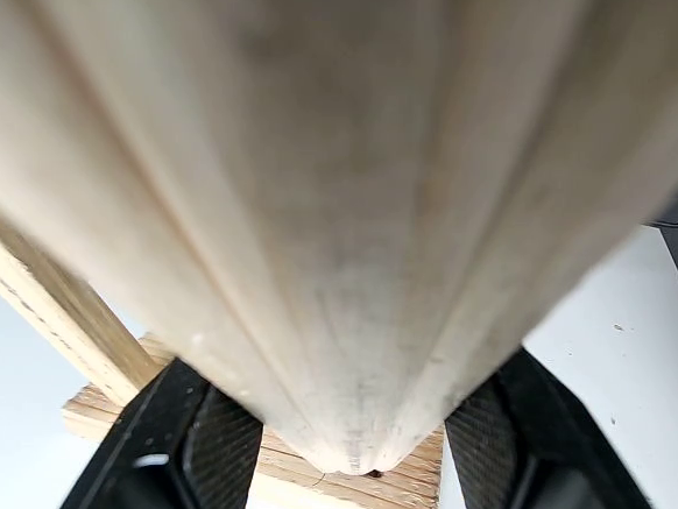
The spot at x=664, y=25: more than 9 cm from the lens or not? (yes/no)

no

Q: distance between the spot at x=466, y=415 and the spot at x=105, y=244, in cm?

approx. 6.9 cm

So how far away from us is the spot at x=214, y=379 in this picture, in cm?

approx. 6.3 cm

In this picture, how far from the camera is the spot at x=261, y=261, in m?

approx. 0.046 m

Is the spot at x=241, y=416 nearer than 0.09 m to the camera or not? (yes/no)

yes

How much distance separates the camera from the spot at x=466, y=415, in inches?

approx. 2.7 in

